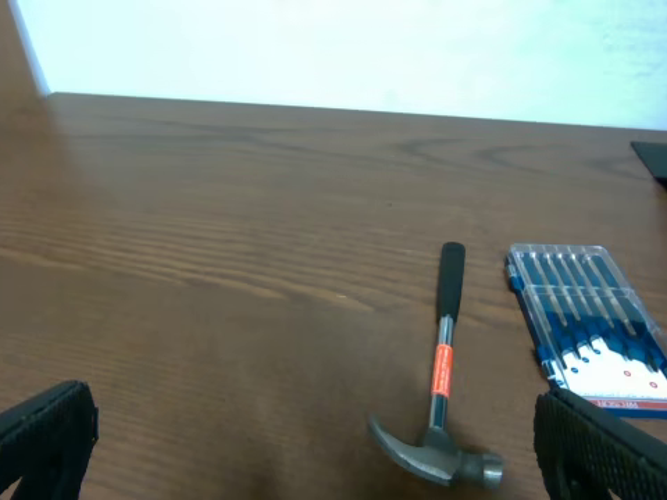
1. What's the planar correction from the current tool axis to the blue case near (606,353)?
It's 17.2 cm to the right and 9.9 cm down in the gripper's frame.
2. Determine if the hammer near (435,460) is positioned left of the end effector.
no
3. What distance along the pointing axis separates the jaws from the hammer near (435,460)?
Still 7.6 cm.
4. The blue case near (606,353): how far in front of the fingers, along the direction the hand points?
Looks like 14.1 cm.
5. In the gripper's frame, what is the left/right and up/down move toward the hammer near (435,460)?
In the gripper's frame, pointing the fingers straight at the hammer near (435,460) calls for a shift of 5.6 cm to the right and 10.9 cm down.
